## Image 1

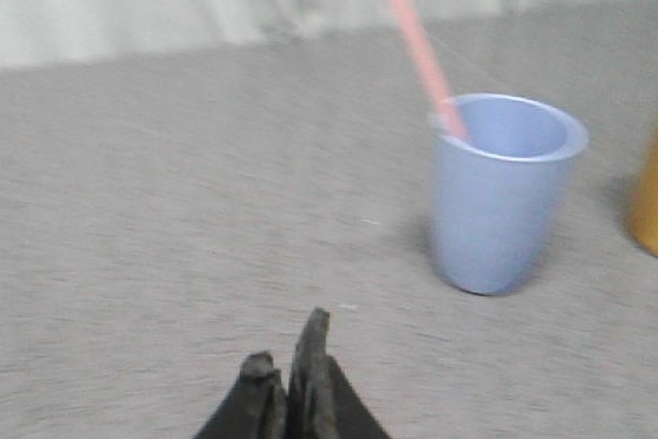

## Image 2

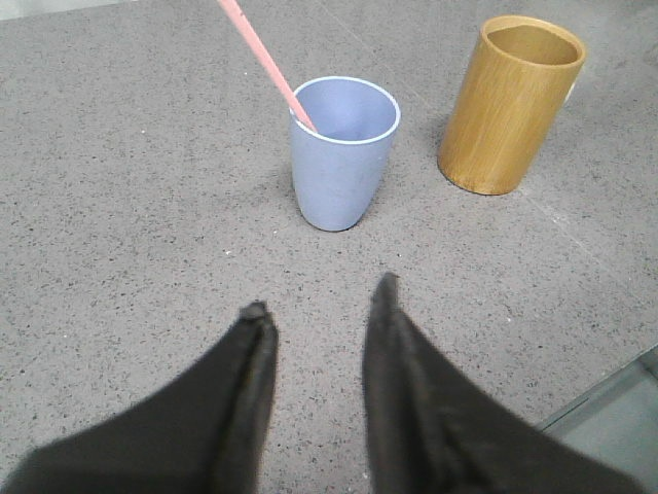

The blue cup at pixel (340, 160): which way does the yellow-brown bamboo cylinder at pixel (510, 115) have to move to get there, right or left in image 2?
left
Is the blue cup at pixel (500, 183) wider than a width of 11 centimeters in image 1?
No
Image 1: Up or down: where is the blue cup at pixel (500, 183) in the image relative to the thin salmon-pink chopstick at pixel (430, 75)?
down
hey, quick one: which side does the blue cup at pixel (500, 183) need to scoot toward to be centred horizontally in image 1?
left
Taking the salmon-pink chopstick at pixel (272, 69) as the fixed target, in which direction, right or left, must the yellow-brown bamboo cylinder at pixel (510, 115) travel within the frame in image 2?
left
